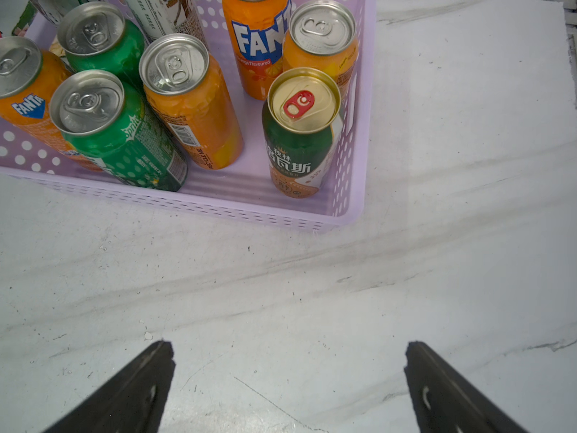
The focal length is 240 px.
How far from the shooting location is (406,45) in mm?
339

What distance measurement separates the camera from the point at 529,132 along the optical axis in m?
0.302

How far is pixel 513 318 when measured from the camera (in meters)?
0.247

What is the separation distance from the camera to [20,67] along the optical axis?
19.0 cm

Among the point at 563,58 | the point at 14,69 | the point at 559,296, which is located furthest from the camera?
the point at 563,58

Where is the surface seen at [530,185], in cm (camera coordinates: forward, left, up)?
(28.4, -28.6, 3.4)

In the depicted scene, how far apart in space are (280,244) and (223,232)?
0.066 m

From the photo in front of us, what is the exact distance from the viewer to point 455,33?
1.126 ft

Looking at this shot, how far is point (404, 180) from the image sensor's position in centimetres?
28.7

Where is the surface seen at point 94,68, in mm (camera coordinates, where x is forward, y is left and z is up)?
(198, 158, 113)

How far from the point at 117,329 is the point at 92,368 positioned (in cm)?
3.8

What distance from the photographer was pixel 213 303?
0.834 ft

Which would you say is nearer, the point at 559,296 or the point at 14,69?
the point at 14,69

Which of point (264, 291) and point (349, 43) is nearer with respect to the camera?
point (349, 43)

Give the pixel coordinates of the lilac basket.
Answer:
(214,209)

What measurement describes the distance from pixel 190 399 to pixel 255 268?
0.128 metres

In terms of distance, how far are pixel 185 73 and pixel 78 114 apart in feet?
0.272

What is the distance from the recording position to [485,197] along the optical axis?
0.921 feet
